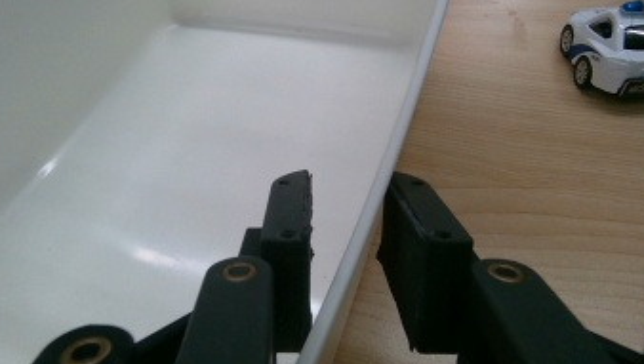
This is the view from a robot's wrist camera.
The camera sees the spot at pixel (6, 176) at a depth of 0.200 m.
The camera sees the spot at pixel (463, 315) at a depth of 0.075 m.
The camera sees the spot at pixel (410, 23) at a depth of 0.241 m.
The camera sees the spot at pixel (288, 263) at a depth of 0.076 m.
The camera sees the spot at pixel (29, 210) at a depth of 0.203 m.
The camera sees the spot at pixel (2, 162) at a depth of 0.198 m.
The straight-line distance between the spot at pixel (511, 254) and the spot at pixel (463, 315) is 0.108 m.
